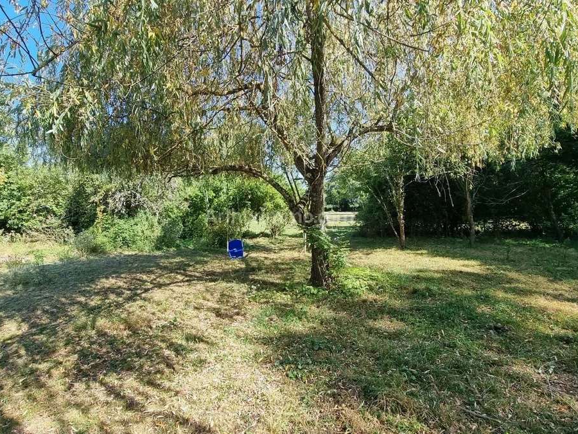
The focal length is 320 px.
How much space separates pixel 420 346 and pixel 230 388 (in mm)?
1618

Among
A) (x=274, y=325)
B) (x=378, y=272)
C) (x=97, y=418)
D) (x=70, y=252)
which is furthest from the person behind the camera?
(x=70, y=252)

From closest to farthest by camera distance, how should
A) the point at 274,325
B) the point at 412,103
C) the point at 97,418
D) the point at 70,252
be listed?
the point at 97,418 → the point at 412,103 → the point at 274,325 → the point at 70,252

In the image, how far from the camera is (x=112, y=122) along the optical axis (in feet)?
10.0

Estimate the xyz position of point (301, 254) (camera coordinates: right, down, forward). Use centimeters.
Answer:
(28, 87, 745)

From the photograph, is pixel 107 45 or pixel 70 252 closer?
pixel 107 45

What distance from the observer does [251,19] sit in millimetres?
2247

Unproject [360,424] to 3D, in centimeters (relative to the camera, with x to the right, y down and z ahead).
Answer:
(42, 121, 189)

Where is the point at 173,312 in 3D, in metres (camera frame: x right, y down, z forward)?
(-1.36, 1.12, 3.71)

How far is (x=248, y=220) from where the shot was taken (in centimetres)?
1055

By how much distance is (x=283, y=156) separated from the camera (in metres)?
4.09

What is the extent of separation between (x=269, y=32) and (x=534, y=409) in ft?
8.69

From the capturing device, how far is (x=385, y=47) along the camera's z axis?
101 inches

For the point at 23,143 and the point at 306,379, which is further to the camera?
the point at 23,143

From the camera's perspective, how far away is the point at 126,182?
480 centimetres

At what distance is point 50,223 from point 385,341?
993 centimetres

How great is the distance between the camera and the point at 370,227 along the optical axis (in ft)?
34.3

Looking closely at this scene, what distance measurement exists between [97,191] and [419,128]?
29.7 feet

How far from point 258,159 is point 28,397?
3.11m

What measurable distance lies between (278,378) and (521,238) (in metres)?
9.38

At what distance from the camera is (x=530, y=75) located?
2574mm

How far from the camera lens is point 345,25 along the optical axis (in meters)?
2.77
